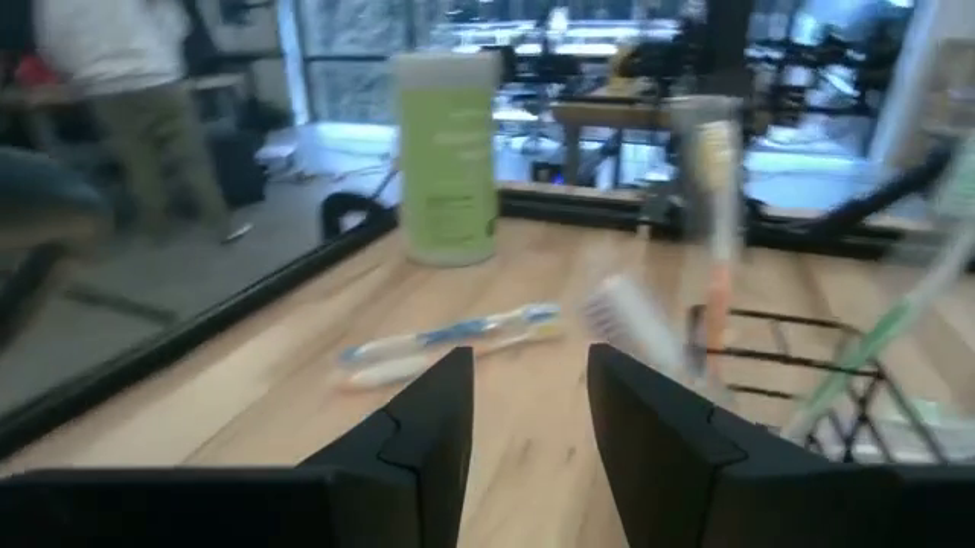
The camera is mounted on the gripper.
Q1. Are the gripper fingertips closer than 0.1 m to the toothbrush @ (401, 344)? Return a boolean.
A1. False

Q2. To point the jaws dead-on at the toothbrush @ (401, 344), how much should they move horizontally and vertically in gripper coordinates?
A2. Left 0.081 m / down 0.125 m

